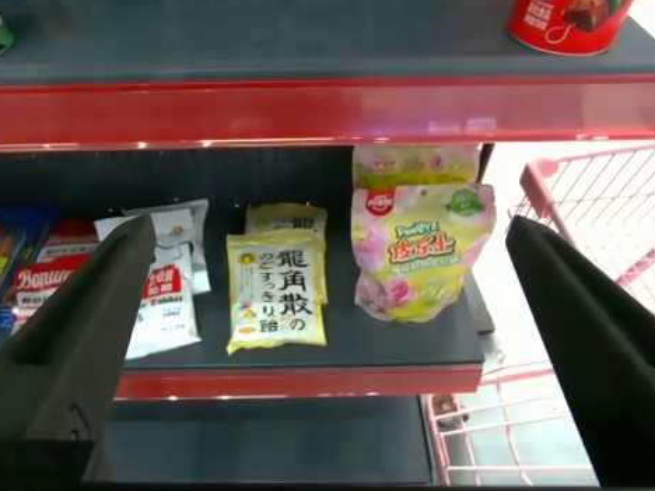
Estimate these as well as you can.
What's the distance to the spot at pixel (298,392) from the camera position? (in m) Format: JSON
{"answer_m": 0.615}
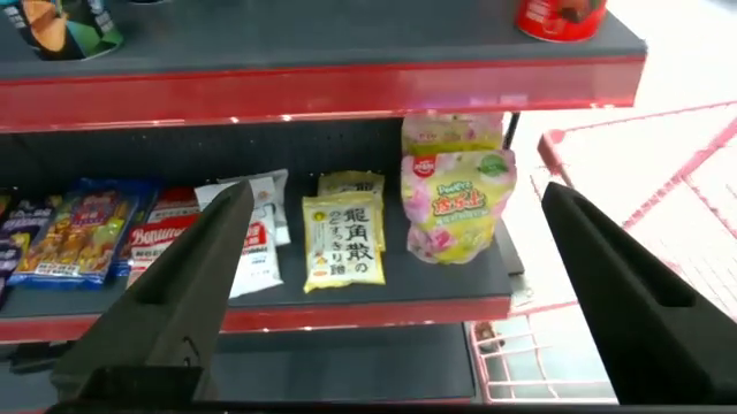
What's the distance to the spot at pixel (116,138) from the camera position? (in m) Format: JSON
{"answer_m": 0.705}
